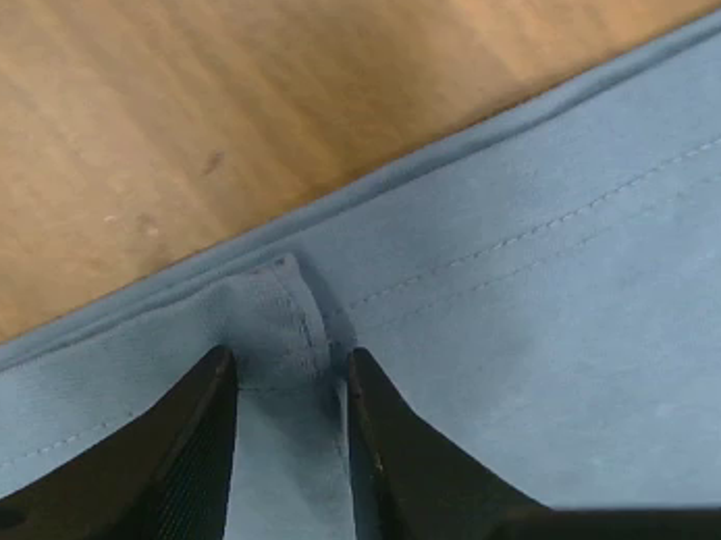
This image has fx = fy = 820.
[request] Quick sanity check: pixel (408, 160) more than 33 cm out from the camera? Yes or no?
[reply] No
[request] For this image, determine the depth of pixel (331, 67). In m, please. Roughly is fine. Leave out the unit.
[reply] 0.14
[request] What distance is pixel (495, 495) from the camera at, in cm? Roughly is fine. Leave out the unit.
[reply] 8
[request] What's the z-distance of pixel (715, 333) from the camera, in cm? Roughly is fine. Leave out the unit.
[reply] 16
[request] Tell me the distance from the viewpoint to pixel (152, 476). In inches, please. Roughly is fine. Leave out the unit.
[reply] 3
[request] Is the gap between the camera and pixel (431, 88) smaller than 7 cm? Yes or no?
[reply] No
